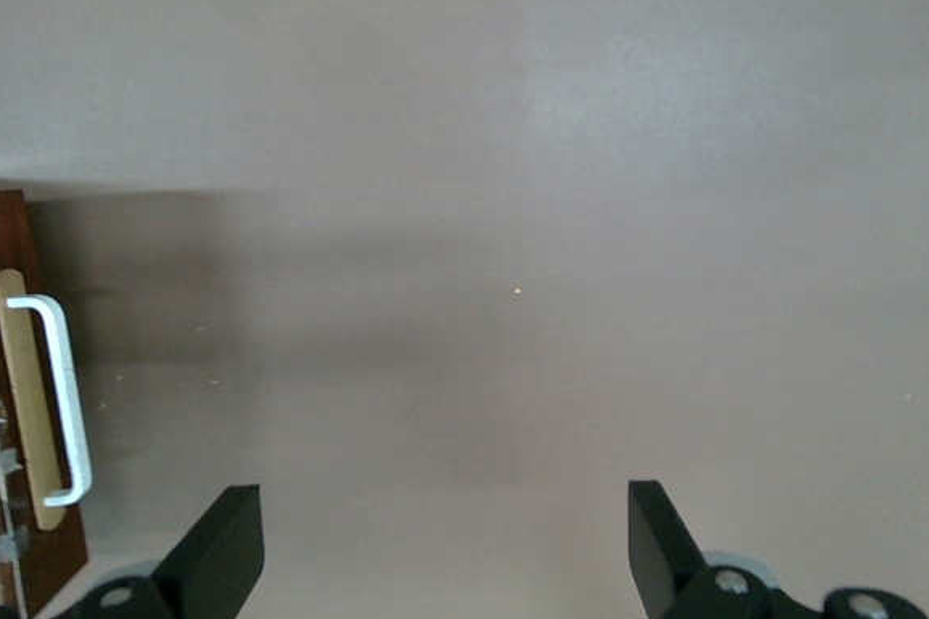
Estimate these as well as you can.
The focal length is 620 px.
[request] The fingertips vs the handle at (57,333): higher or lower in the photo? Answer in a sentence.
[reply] In the photo, the fingertips appear lower than the handle at (57,333).
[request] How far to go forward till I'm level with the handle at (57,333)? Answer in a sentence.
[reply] In the gripper's forward direction, the gap from the tips to the handle at (57,333) measures 298 mm.
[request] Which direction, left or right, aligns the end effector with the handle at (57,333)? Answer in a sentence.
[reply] To bring the tool in line with the handle at (57,333), nudge it left.
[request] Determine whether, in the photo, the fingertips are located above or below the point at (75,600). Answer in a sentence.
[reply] The fingertips appear above the point at (75,600) in the photo.
